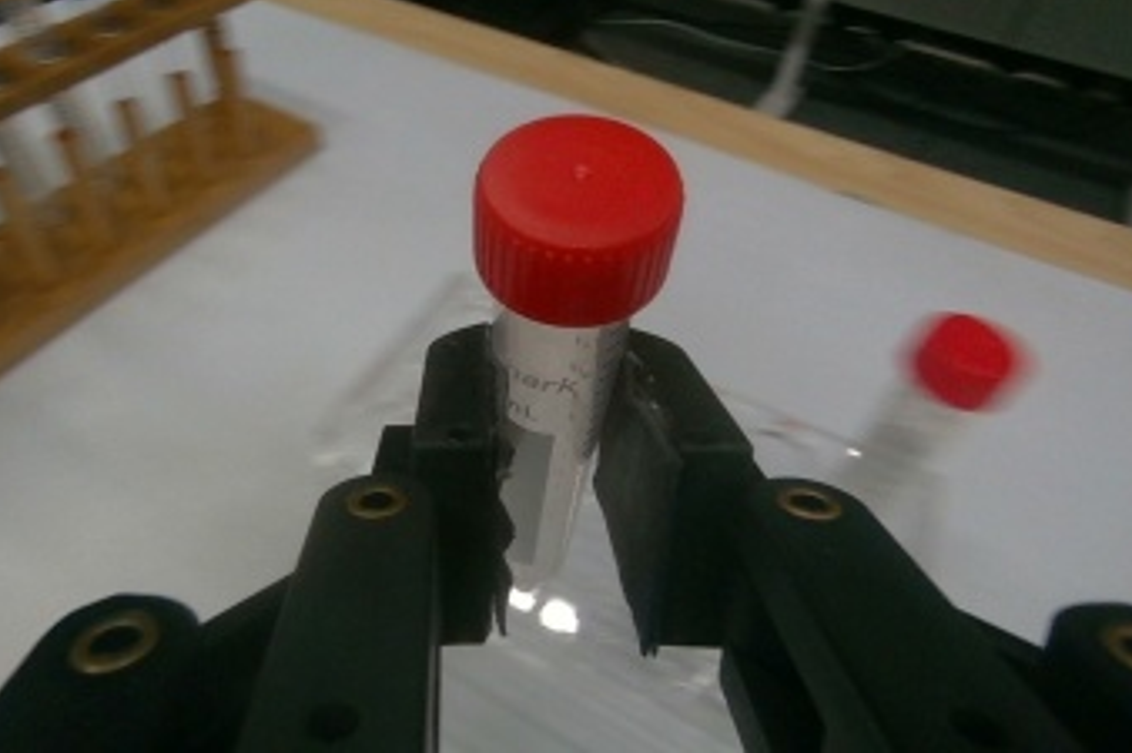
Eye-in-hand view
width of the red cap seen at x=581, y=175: 1.6 centimetres
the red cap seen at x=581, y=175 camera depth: 5.8 centimetres
